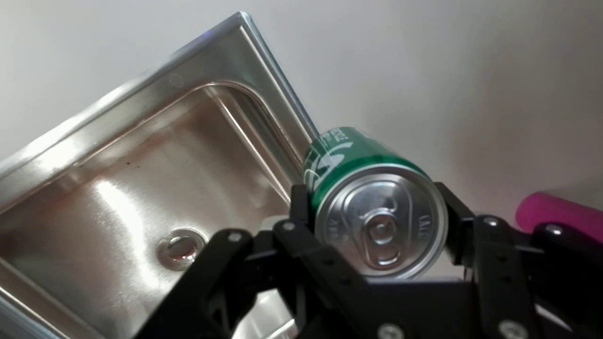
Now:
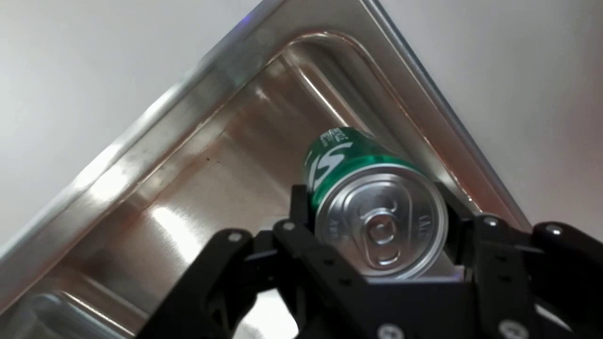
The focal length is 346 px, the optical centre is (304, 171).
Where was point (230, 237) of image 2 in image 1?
on the gripper
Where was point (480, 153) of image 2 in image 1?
hidden
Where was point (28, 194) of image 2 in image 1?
out of view
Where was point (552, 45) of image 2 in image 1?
[420, 116]
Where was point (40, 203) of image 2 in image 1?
out of view
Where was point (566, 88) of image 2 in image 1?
[430, 151]
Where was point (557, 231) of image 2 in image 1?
on the gripper
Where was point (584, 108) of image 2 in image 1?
[444, 169]
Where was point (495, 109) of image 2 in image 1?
hidden
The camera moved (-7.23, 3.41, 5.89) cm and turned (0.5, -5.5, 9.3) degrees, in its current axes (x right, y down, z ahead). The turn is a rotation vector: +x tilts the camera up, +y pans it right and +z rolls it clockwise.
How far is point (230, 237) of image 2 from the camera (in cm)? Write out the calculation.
In image 1: it moves with the camera, so can't triangulate
Estimated depth: about 11.5 cm
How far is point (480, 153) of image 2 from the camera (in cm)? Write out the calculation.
In image 1: hidden, so can't triangulate
Estimated depth: about 34.0 cm
